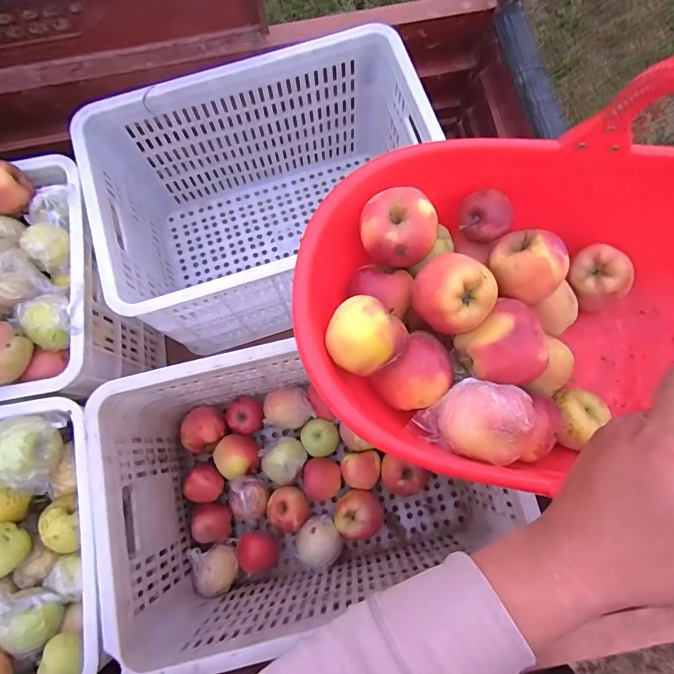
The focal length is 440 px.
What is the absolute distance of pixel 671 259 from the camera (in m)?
0.508

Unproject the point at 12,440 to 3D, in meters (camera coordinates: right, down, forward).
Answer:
(-0.390, 0.125, 0.534)

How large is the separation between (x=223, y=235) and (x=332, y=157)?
28.3cm

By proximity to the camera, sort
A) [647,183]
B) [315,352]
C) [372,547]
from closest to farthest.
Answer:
[315,352]
[647,183]
[372,547]

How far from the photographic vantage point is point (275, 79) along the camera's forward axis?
719mm

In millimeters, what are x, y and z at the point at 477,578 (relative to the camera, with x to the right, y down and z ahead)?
(78, 134, 246)

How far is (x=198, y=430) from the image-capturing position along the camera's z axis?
0.762 m

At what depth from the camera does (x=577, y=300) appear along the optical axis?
1.682ft

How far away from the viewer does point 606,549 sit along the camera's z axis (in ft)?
0.743

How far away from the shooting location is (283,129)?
82.5 cm

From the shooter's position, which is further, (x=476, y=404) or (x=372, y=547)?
(x=372, y=547)

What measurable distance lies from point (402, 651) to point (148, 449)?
55.2 cm

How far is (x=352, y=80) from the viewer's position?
76.6 cm

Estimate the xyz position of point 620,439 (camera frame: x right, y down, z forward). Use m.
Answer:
(0.156, 0.056, 0.245)

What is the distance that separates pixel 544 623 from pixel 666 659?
1343 millimetres

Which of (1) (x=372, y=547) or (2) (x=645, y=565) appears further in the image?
(1) (x=372, y=547)

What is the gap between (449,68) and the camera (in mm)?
838

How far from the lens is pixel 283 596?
2.162 feet

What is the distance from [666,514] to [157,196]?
2.969 ft

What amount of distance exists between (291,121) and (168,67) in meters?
0.214

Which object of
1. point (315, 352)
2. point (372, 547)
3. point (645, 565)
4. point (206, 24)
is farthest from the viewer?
point (372, 547)

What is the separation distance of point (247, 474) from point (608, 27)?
72.73 inches

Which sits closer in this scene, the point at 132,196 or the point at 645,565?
the point at 645,565
